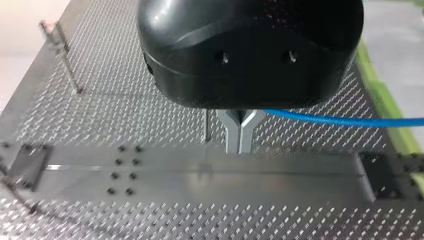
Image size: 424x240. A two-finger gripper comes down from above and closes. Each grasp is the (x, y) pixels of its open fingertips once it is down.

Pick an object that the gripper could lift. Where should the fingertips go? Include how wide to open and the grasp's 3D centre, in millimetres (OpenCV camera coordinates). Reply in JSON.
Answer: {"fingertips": [[33, 41], [76, 33]], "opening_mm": 74, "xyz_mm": [-294, -165, 562]}

